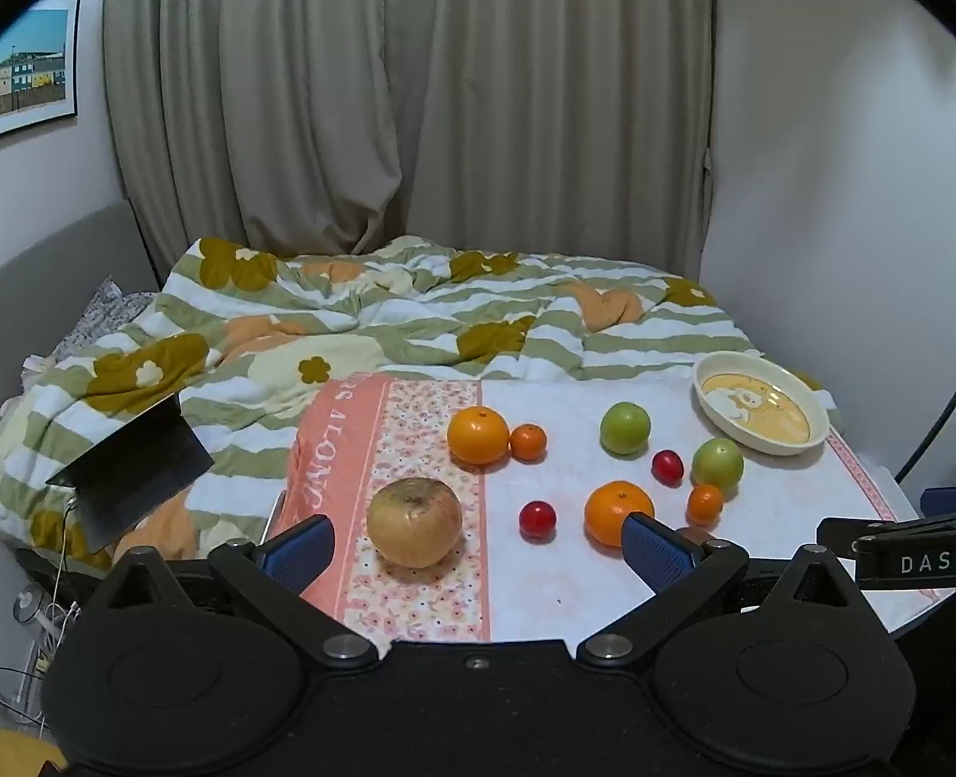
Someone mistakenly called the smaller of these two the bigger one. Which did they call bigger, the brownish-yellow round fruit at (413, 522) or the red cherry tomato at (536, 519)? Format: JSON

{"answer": "the red cherry tomato"}

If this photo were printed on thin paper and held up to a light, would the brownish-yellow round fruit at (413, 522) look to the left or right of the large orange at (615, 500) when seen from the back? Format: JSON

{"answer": "right"}

